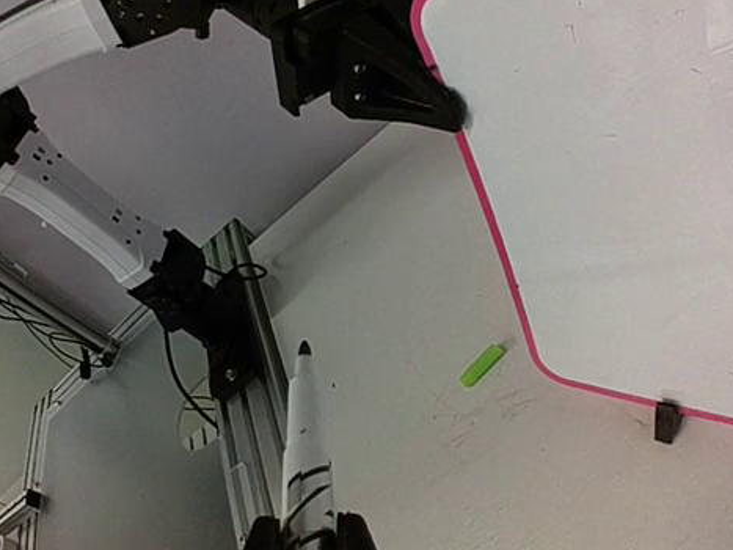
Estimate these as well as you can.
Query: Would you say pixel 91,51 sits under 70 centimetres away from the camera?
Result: Yes
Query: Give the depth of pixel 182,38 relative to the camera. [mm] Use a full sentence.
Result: The distance between the lens and pixel 182,38 is 610 millimetres.
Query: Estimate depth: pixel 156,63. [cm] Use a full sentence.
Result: Pixel 156,63 sits 61.7 centimetres from the camera.
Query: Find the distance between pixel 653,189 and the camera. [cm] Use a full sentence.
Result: From the lens, pixel 653,189 is about 23.9 centimetres away.
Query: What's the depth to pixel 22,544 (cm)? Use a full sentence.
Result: Pixel 22,544 has a depth from the camera of 67.0 centimetres.
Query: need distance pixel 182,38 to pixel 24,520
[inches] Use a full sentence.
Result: A straight line from pixel 182,38 to pixel 24,520 would be 31.2 inches long.
